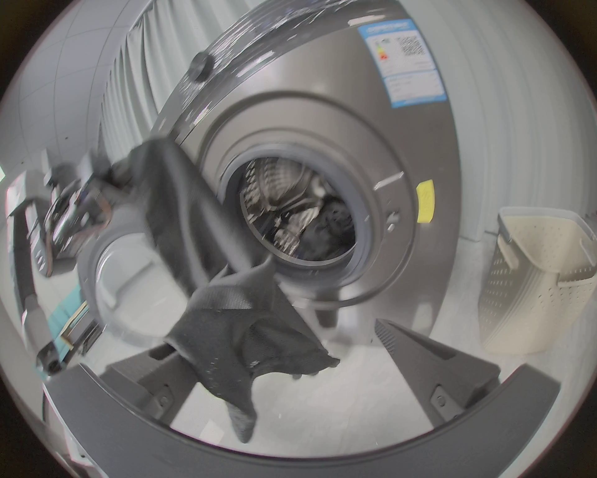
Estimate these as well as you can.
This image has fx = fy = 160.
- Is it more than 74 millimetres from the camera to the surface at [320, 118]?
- Yes.
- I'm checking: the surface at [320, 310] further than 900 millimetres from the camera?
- No.
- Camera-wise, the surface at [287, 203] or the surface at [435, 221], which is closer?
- The surface at [435, 221].
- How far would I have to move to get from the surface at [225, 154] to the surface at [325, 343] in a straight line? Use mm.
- 651 millimetres.
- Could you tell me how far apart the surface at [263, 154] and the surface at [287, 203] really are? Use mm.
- 381 millimetres.
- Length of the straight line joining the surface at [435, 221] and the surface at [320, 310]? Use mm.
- 355 millimetres.
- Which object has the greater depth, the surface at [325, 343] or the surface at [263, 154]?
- The surface at [325, 343].
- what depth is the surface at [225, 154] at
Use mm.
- 265 millimetres.
